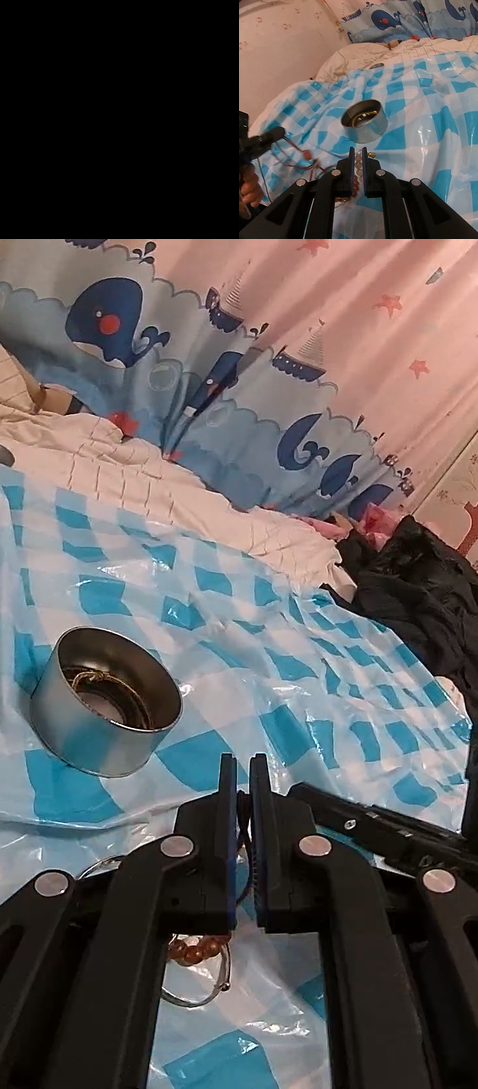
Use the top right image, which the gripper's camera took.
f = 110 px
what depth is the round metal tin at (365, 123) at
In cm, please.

Estimated at 21.0 centimetres.

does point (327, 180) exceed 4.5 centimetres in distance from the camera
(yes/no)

Yes

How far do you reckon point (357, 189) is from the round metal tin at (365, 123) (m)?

The distance is about 0.119 metres.

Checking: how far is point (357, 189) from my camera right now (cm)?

I'd say 15.6 centimetres.

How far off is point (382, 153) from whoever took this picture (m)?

Approximately 0.176 metres.

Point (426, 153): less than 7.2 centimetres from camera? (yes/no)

No

